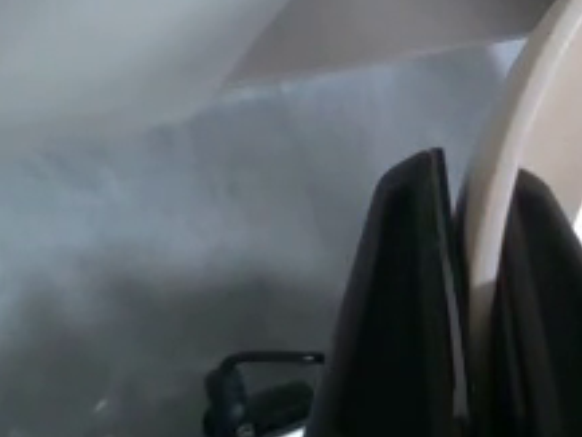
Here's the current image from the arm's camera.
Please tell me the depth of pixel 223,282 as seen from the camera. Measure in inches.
The camera is 29.5 in from pixel 223,282.
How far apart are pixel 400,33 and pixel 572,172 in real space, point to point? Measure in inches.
Straight line: 22.4 in.
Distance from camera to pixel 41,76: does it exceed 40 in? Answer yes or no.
no
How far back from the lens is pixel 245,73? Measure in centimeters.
Estimated at 64.1 cm.
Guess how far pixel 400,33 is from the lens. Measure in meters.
Estimated at 0.703 m.
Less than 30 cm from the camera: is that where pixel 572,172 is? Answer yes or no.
yes
